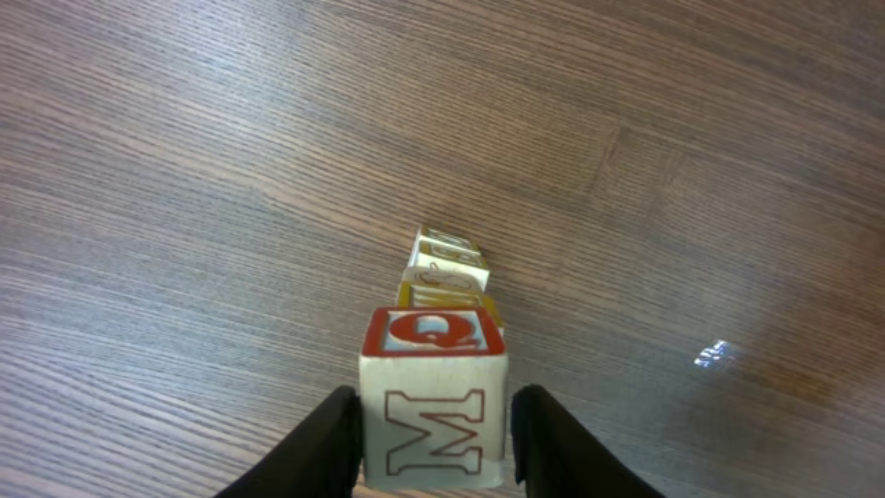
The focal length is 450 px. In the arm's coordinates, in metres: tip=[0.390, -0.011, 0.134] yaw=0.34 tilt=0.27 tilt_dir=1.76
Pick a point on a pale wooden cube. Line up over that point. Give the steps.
Pale wooden cube: pixel (434, 352)
Where the gripper would land: (438, 409)
Error right in the picture ≈ -0.001 m
Error up in the picture ≈ 0.014 m
Picture right, in the arm's axes = (cos(yaw), sin(yaw)) = (cos(0.34), sin(0.34)) = (0.943, 0.333)
Picture up, in the arm's axes = (-sin(yaw), cos(yaw)) = (-0.333, 0.943)
Move = error right × picture right + error up × picture up = -0.001 × (0.943, 0.333) + 0.014 × (-0.333, 0.943) = (-0.006, 0.013) m
New position = tip + move = (0.390, -0.011) + (-0.006, 0.013) = (0.384, 0.002) m
Distance to move = √((-0.006)² + 0.013²) = 0.014 m
Lined up to begin with (within 0.02 m)? 0.014 < 0.02, so yes
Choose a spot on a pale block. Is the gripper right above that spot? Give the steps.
Pale block: pixel (437, 256)
Where the gripper would land: (438, 409)
Error right in the picture ≈ 0.002 m
Error up in the picture ≈ 0.014 m
Picture right, in the arm's axes = (cos(yaw), sin(yaw)) = (cos(0.34), sin(0.34)) = (0.943, 0.333)
Picture up, in the arm's axes = (-sin(yaw), cos(yaw)) = (-0.333, 0.943)
Move = error right × picture right + error up × picture up = 0.002 × (0.943, 0.333) + 0.014 × (-0.333, 0.943) = (-0.003, 0.014) m
New position = tip + move = (0.390, -0.011) + (-0.003, 0.014) = (0.387, 0.003) m
Distance to move = √((-0.003)² + 0.014²) = 0.014 m
Lined up (within 0.02 m)? 0.014 < 0.02, so yes
